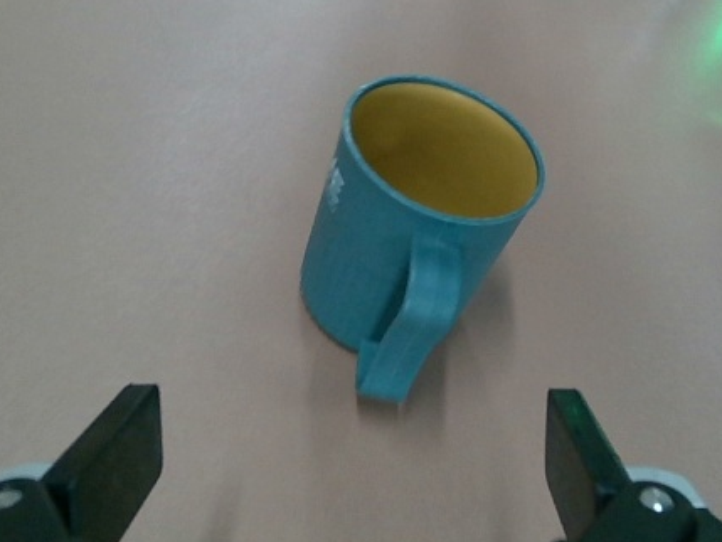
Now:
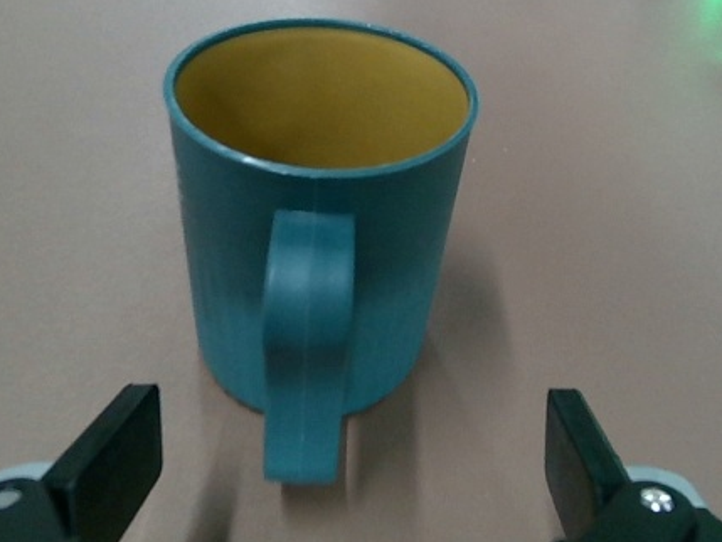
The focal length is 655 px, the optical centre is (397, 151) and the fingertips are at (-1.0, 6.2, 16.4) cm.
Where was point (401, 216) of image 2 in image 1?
[484, 248]
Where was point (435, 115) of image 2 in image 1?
[514, 177]
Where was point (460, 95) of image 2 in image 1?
[532, 167]
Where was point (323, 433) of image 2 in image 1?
[409, 373]
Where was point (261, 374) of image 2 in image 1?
[368, 326]
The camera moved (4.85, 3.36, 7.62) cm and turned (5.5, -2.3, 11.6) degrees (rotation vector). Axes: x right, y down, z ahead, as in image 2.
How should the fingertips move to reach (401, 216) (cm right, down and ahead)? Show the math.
Match in image 1: (484, 248)
Lens distortion: small
Corrected for the turn = (484, 248) rotated by (-5.5, 2.3, -11.6) degrees = (537, 291)
Parallax in x = 537 - 401 = 136 px
Pixels from centre = 537 - 397 = 140 px
Depth = (focal length * move right - pixels from centre * move ahead) / parallax = (655 * 4.85 - 140 * 7.62) / 136 = (3176.75 - 1066.8) / 136 = 2109.95 / 136 = 15.5 cm
Right of the camera = (x - centre x) * depth / focal length = (401 - 397) * 15.5 / 655 = 0.1 cm
Down from the camera = (y - centre y) * depth / focal length = (216 - 151) * 15.5 / 655 = 1.5 cm
Offset = (right, down, depth) - fingertips = (0.1, 1.5, 15.5) - (-1.0, 6.2, 16.4) = (1.1, -4.7, -0.9) cm
Between the fingers? no
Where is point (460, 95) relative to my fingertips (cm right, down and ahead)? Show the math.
Match in image 1: (532, 167)
Lens distortion: small
Corrected for the turn = (532, 167) rotated by (-5.5, 2.3, -11.6) degrees = (567, 200)
Parallax in x = 567 - 460 = 107 px
Pixels from centre = 567 - 397 = 170 px
Depth = (focal length * move right - pixels from centre * move ahead) / parallax = (655 * 4.85 - 170 * 7.62) / 107 = (3176.75 - 1295.4) / 107 = 1881.35 / 107 = 17.6 cm
Right of the camera = (x - centre x) * depth / focal length = (460 - 397) * 17.6 / 655 = 1.7 cm
Down from the camera = (y - centre y) * depth / focal length = (95 - 151) * 17.6 / 655 = -1.5 cm
Offset = (right, down, depth) - fingertips = (1.7, -1.5, 17.6) - (-1.0, 6.2, 16.4) = (2.7, -7.7, 1.2) cm
Between the fingers? no
